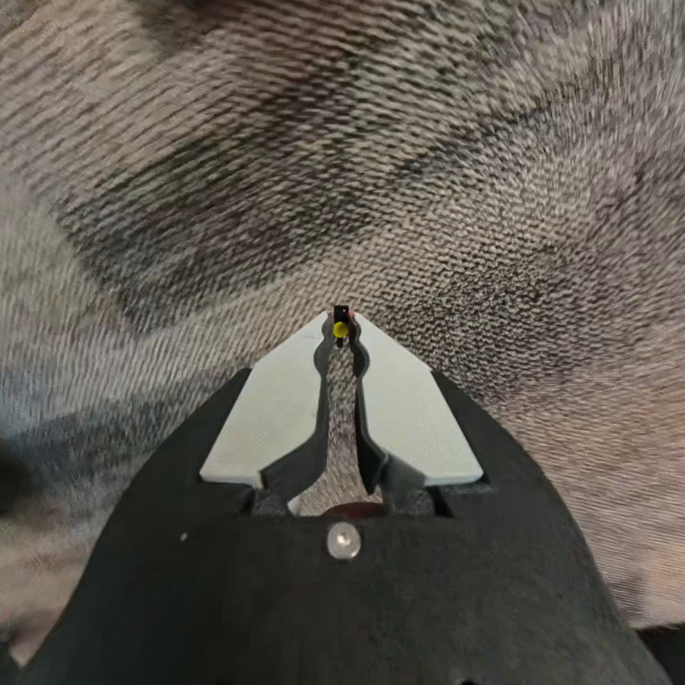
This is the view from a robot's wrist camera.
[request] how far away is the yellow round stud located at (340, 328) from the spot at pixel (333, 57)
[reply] 0.224 metres.
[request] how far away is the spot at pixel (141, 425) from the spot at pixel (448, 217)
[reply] 0.429 metres.
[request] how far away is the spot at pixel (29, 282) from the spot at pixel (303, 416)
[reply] 0.390 metres.
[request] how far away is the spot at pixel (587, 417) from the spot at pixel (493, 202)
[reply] 0.277 metres.
